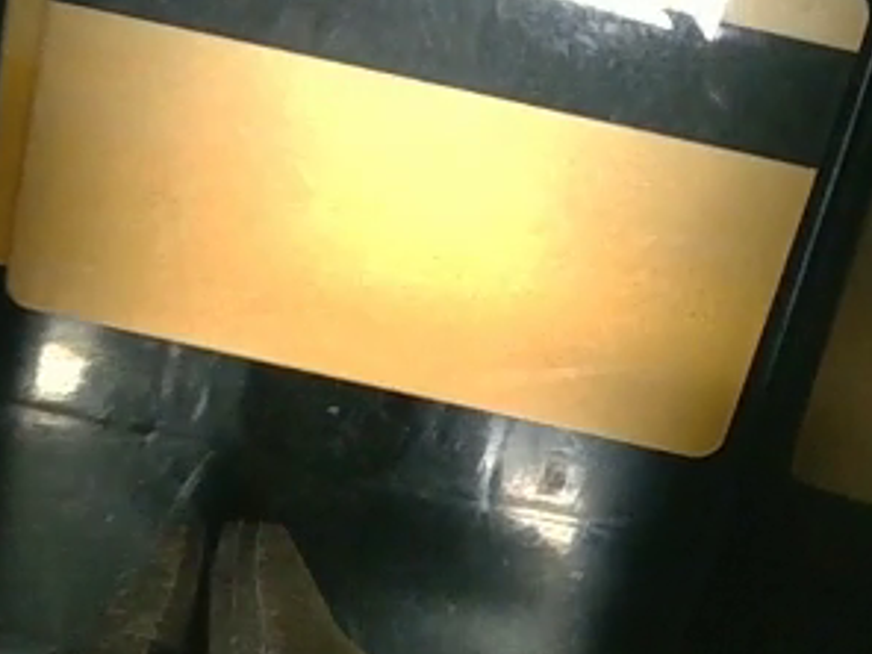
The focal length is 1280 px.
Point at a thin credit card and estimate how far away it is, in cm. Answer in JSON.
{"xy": [384, 181], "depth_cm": 14.4}
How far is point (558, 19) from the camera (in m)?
0.14
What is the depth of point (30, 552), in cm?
16.5
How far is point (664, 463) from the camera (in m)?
0.15
